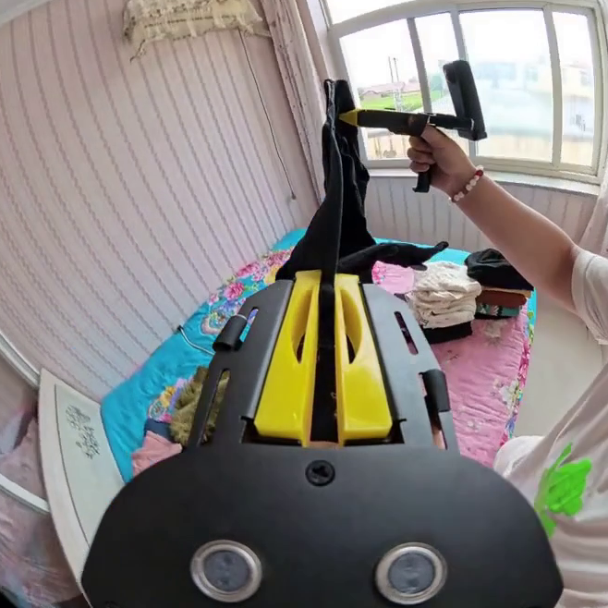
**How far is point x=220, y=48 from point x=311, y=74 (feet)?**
approx. 2.5 feet

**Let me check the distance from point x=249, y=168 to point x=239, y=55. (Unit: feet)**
approx. 3.2 feet

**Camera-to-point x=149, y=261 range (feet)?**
approx. 5.1 feet

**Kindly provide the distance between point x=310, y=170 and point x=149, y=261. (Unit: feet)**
approx. 5.3 feet

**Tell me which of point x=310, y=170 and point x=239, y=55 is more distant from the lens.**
point x=310, y=170

